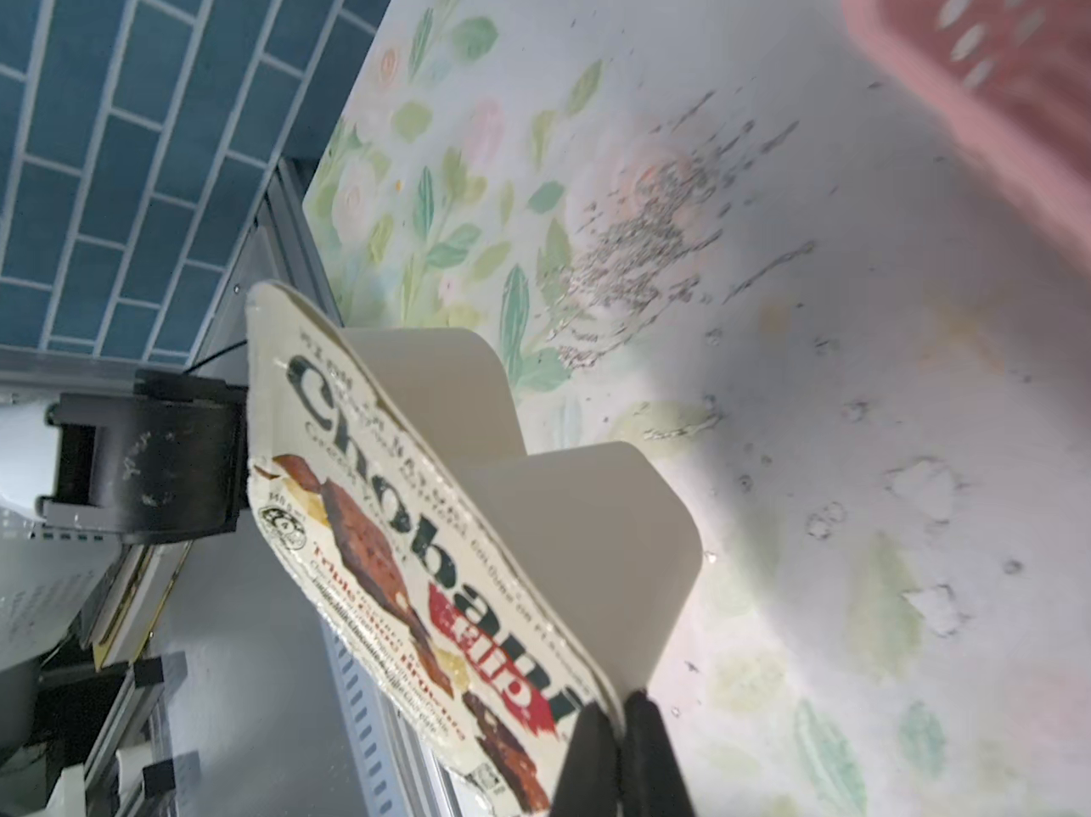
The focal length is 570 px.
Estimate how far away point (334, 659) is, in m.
0.40
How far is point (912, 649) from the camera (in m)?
0.18
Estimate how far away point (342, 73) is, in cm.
51.6
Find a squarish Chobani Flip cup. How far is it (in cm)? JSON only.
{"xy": [497, 573], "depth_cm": 9.6}
